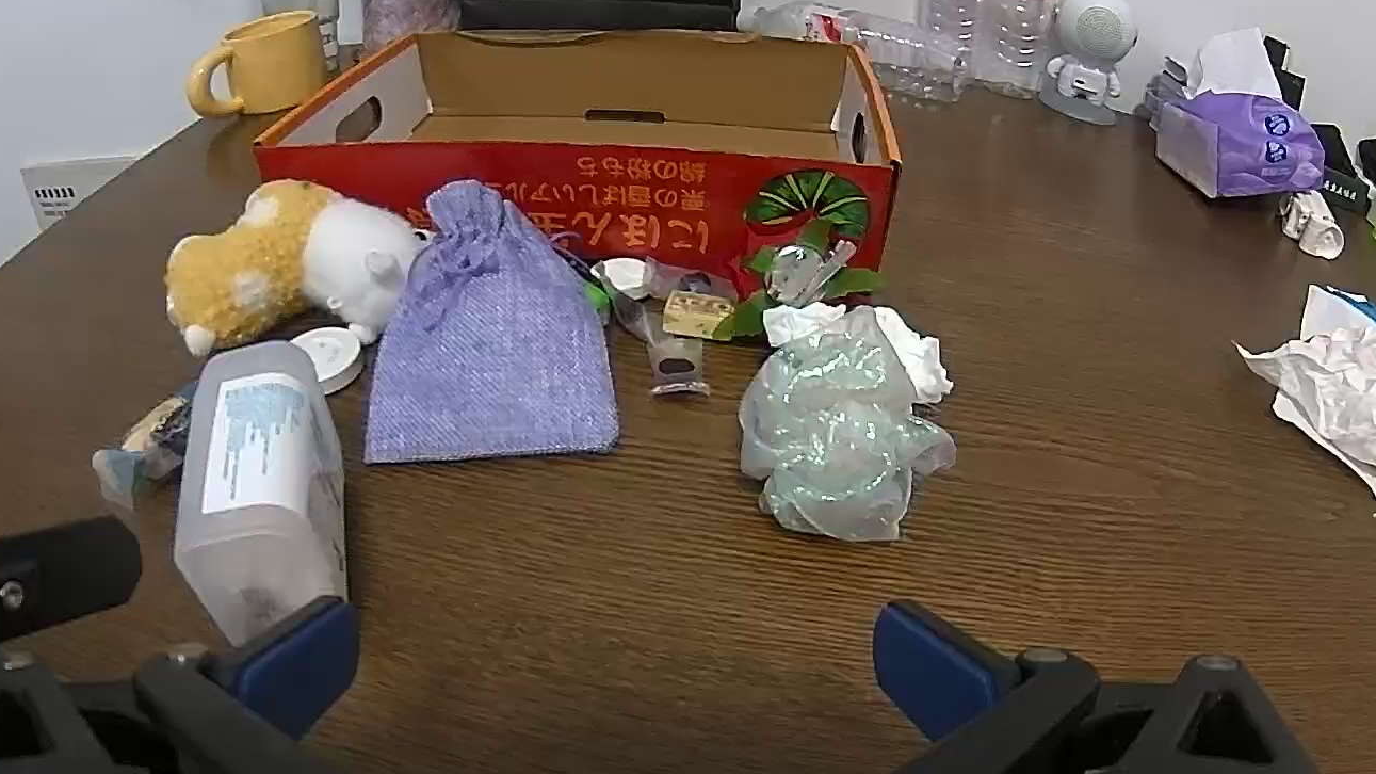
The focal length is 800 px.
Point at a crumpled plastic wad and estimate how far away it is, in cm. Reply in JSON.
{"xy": [837, 433], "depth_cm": 24.0}
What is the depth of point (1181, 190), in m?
0.513
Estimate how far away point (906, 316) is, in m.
0.366
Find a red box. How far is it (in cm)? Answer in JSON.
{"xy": [597, 161], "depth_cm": 35.3}
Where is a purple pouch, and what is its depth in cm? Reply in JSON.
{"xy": [490, 342], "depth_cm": 30.4}
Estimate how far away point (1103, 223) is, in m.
0.457
